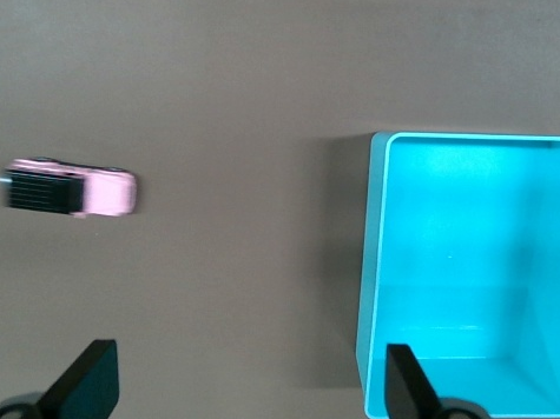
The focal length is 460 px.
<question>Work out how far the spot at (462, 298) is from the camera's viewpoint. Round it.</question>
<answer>59cm.</answer>
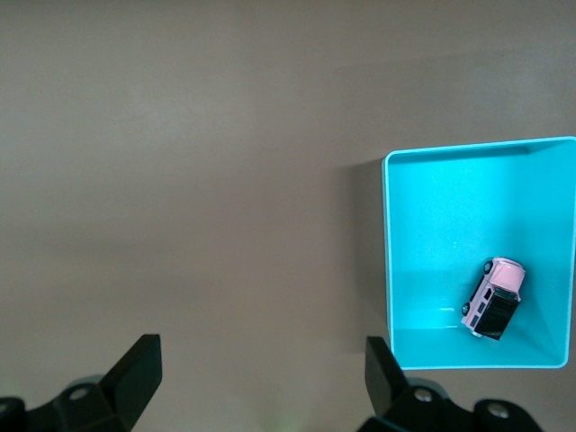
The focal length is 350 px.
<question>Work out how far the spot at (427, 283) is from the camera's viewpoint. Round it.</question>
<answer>59cm.</answer>
